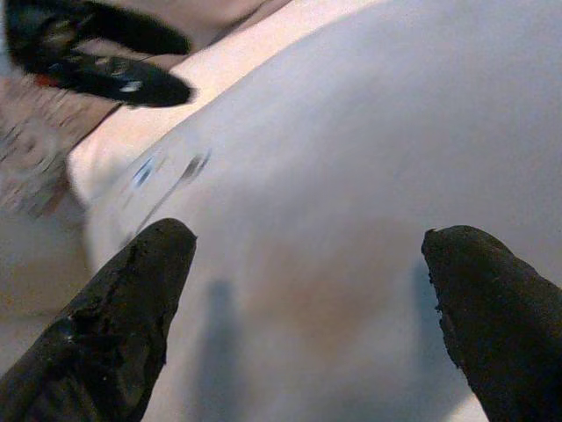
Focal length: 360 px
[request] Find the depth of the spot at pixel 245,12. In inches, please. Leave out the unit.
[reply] 20.6
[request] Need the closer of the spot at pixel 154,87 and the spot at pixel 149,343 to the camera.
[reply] spot at pixel 149,343
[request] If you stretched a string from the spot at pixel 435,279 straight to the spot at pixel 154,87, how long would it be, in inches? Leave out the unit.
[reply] 6.2
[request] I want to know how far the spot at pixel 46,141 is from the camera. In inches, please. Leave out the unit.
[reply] 17.1
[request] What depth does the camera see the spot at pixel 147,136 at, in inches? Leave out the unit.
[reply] 16.5
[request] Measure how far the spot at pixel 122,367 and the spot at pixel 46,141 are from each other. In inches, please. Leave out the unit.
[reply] 18.4
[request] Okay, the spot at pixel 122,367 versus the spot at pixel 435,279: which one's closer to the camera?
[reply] spot at pixel 122,367
